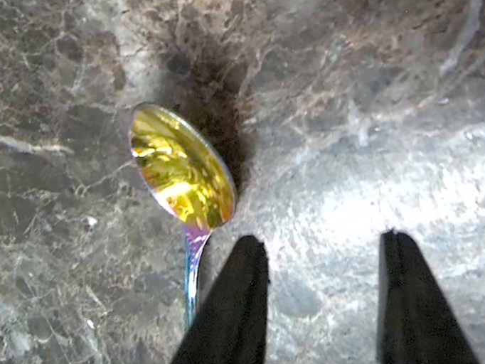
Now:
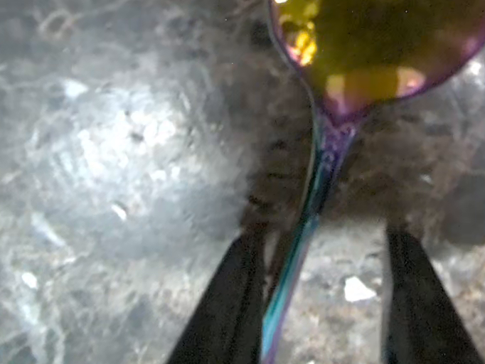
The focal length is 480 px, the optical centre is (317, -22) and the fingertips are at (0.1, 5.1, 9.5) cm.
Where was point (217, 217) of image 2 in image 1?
[163, 291]
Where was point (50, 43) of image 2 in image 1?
[80, 199]
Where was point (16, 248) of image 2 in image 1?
[82, 305]
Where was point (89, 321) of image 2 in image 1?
[119, 352]
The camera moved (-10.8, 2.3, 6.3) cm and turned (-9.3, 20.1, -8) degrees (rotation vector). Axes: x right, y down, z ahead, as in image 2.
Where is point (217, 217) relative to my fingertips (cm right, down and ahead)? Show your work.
Match in image 1: (163, 291)
Lens distortion: small
Without the rotation = (163, 291) rotated by (9.3, -20.1, 8) degrees = (-75, 202)
Shift in x = -75 - 217 = -292 px
Pixels from centre = -75 - 317 = -392 px
Depth = (focal length · move right - pixels from centre · move ahead) / shift = (480 · (-10.8) - (-392) · 6.3) / (-292) = (-5184 - (-2469.6)) / (-292) = -2714.4 / (-292) = 9.3 cm
Right of the camera ≈ -1.9 cm
Down from the camera ≈ 4.3 cm
From the fingertips = (right, down, depth) - fingertips = (-1.9, 4.3, 9.3) - (0.1, 5.1, 9.5) = (-2.0, -0.8, -0.2) cm
If I closed now, would that point be between the fingertips? maybe
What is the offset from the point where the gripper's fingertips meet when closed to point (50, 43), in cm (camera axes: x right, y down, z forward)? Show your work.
Match in image 1: (80, 199)
Lens distortion: small
Without the rotation = (80, 199) rotated by (9.3, -20.1, 8) degrees = (-193, 105)
Shift in x = -193 - 50 = -243 px
Pixels from centre = -193 - 317 = -510 px
Depth = (focal length · move right - pixels from centre · move ahead) / shift = (480 · (-10.8) - (-510) · 6.3) / (-243) = (-5184 - (-3213)) / (-243) = -1971 / (-243) = 8.1 cm
Right of the camera = (x - centre x) · depth / focal length = (50 - 317) · 8.1 / 480 = -4.5 cm
Down from the camera = (y - centre y) · depth / focal length = (43 - (-22)) · 8.1 / 480 = 1.1 cm
From the fingertips = (right, down, depth) - fingertips = (-4.5, 1.1, 8.1) - (0.1, 5.1, 9.5) = (-4.6, -4.0, -1.4) cm
If I closed now, would that point be between the fingertips? no
